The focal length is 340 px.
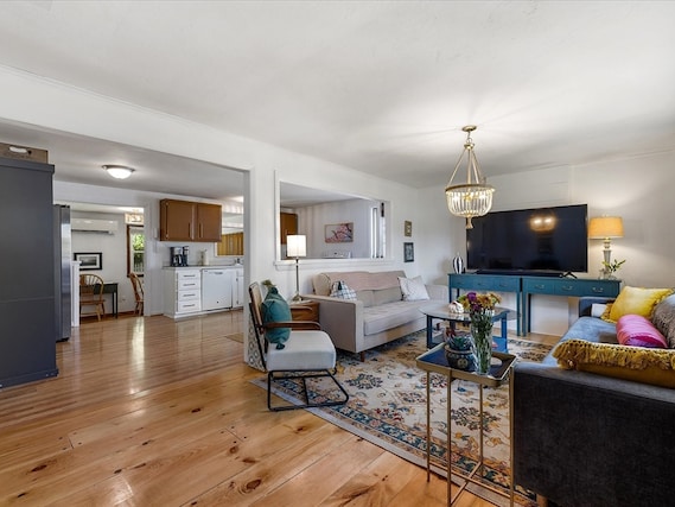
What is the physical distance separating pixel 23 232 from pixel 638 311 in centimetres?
542

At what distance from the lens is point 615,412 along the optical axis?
127 cm

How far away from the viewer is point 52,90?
7.62ft

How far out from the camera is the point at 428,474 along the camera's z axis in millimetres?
1738

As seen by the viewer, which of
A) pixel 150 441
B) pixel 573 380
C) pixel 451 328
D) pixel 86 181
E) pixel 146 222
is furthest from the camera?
pixel 146 222

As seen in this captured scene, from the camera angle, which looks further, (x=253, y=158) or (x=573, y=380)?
(x=253, y=158)

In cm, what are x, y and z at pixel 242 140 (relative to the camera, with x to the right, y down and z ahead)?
(-97, -115, 342)

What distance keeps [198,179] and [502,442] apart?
16.2 feet

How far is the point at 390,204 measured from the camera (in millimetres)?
5543

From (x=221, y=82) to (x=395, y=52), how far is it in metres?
1.21

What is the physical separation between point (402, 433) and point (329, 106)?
2461mm

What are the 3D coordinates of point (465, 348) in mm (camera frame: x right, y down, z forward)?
(632, 467, 1646)

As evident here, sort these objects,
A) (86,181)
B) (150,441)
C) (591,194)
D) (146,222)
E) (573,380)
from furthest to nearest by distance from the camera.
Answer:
(146,222), (86,181), (591,194), (150,441), (573,380)

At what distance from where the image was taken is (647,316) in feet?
9.37

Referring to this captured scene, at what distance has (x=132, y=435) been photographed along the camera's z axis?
2.18 m

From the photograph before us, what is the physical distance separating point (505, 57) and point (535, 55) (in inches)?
6.6

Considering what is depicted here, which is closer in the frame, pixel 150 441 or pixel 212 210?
pixel 150 441

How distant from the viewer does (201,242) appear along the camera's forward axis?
696cm

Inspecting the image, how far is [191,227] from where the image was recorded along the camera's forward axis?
647 cm

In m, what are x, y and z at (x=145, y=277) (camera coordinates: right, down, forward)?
(-3.52, 0.43, 6.17)

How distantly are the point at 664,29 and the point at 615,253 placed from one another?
3.29 metres

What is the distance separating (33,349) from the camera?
121 inches
